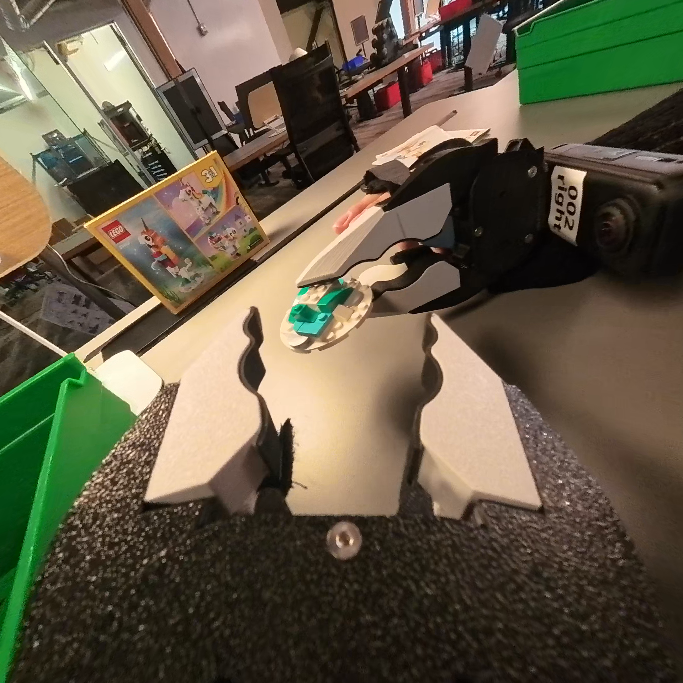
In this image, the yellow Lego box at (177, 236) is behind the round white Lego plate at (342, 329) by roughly 0.236 m.
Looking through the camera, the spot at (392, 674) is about 0.037 m away.
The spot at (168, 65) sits 3.659 m from the camera.
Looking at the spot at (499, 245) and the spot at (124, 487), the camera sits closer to the spot at (124, 487).
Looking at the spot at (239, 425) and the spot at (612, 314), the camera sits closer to the spot at (239, 425).
